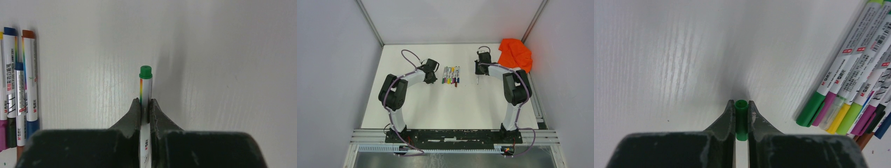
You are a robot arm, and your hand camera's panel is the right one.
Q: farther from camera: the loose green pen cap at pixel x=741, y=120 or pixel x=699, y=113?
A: Pixel x=699, y=113.
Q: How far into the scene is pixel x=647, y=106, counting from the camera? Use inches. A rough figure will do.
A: Approximately 6 inches.
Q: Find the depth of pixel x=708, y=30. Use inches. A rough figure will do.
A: Approximately 5 inches.
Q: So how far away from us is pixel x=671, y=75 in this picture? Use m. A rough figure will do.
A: Approximately 0.14 metres.
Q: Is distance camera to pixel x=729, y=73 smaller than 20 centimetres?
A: Yep.
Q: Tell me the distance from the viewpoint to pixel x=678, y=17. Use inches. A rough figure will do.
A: Approximately 5 inches.
